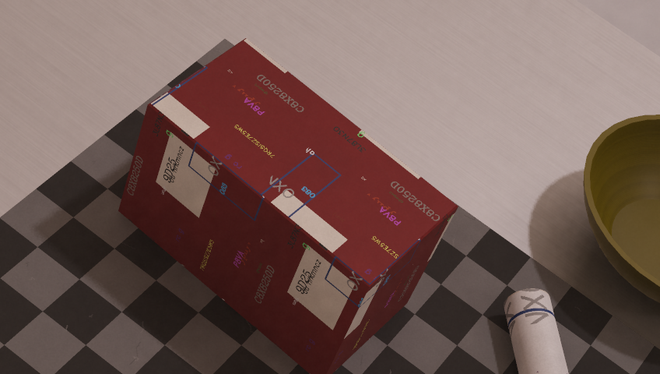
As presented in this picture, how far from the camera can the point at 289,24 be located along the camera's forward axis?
2.631 feet

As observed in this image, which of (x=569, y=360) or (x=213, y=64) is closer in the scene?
(x=213, y=64)

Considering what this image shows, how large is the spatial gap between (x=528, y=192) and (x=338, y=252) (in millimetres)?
179

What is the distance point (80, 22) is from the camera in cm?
76.3

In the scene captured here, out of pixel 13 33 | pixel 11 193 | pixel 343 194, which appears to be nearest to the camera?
pixel 343 194

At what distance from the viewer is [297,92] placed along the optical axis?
671 millimetres

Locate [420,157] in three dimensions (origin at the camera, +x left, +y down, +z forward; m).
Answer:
(-0.044, -0.014, 0.768)

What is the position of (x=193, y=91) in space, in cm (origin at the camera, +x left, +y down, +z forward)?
(5.6, -3.9, 65.5)

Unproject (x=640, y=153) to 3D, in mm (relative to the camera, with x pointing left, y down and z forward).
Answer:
(-153, -17, 782)

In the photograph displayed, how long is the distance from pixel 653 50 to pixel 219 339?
4.456 ft

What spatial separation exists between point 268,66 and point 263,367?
0.13m

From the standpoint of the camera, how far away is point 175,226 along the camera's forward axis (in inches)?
26.57

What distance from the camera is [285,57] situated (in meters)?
0.79

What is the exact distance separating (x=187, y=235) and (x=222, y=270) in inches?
0.85

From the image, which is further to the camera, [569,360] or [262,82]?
[569,360]

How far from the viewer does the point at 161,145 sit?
0.65 m

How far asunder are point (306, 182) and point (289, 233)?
2.4 cm

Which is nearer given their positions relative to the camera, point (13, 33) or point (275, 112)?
point (275, 112)

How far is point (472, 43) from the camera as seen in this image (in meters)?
0.83

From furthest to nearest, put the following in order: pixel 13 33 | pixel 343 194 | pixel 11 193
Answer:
pixel 13 33, pixel 11 193, pixel 343 194

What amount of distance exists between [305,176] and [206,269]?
6.8 centimetres

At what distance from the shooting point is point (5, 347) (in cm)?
63.8

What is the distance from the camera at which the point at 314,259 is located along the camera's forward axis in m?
0.63
